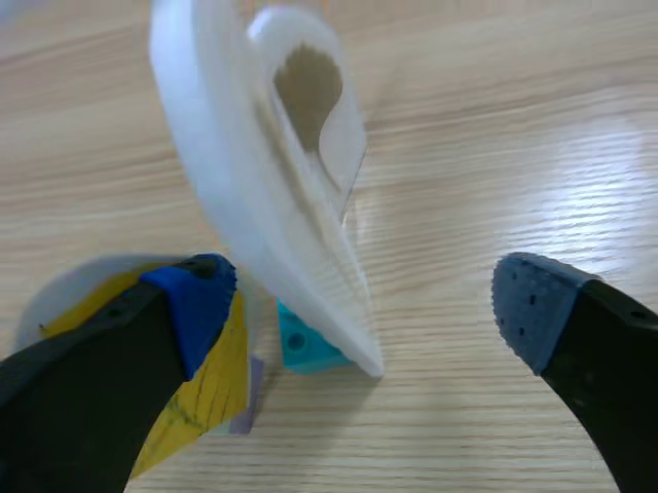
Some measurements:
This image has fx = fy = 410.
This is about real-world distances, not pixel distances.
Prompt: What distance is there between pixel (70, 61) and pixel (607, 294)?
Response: 0.411 metres.

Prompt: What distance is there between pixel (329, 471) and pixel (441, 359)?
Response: 0.064 metres.

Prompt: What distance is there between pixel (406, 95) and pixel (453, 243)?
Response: 0.098 metres.

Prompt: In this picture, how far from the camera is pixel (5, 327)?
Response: 0.232 metres.

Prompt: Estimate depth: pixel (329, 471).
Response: 0.160 metres.

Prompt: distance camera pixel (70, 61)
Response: 0.335 metres.

